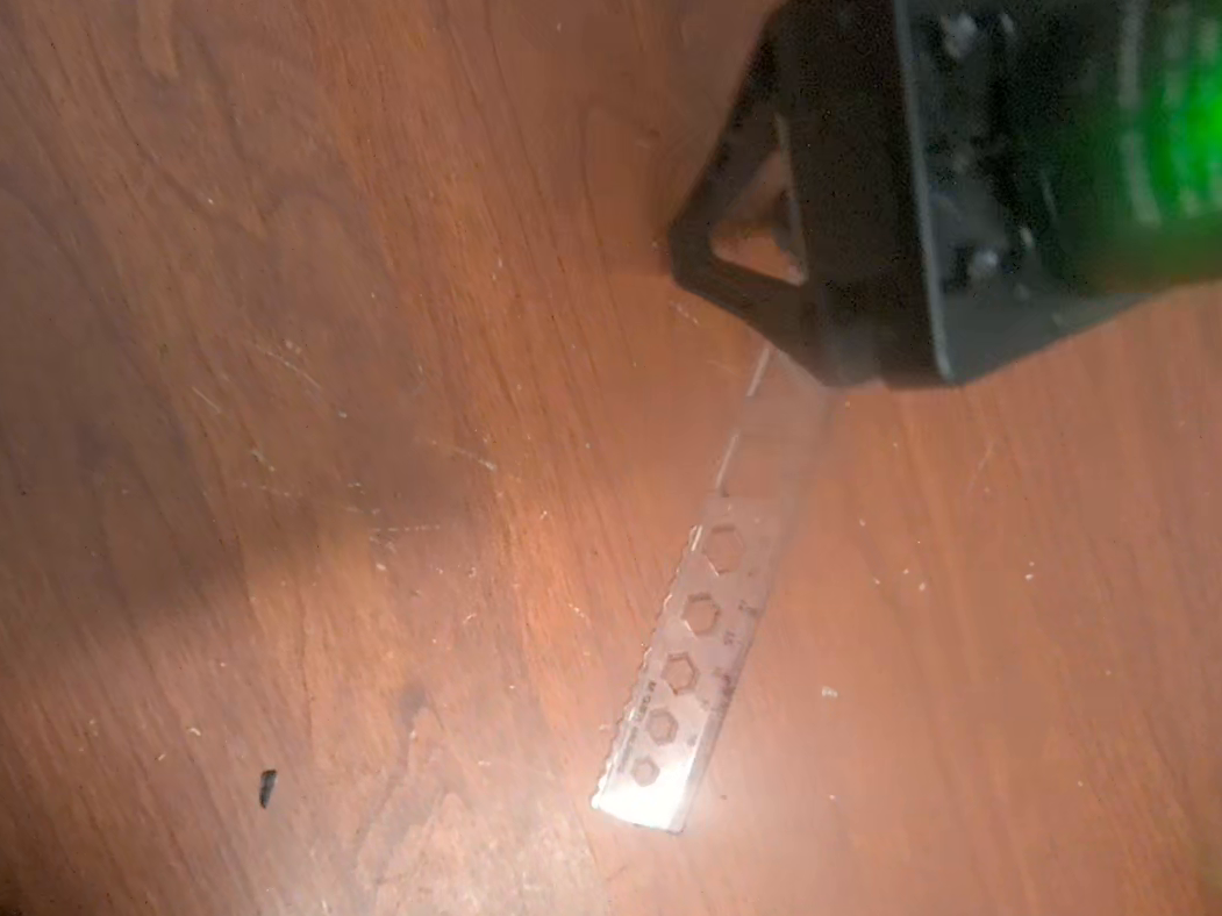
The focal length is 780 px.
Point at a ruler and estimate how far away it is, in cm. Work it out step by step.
Location: (736, 546)
Opposite edges: (675, 575), (763, 608)
Size in pixels = √((763 − 675)² + (608 − 575)²) = 94 px
Actual size ≈ 2.9 cm
Distance from the camera = focal length × actual size / size in pixels = 780 × 2.9 / 94 = 24.1 cm
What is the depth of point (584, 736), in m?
0.22
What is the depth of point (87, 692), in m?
0.18
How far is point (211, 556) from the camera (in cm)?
19.1
